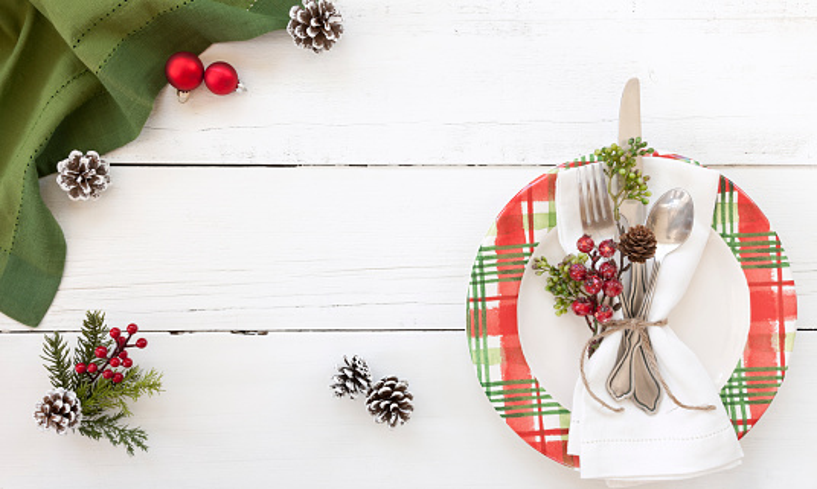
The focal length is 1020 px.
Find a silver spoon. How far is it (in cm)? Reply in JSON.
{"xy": [631, 346], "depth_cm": 80.0}
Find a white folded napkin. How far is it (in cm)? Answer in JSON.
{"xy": [679, 364], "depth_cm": 79.8}
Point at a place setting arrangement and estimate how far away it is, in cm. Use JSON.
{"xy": [631, 314], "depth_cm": 79.9}
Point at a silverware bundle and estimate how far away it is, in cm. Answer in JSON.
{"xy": [636, 287], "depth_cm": 79.7}
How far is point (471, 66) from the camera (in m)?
0.853
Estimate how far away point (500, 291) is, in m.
0.817
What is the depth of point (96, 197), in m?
0.845
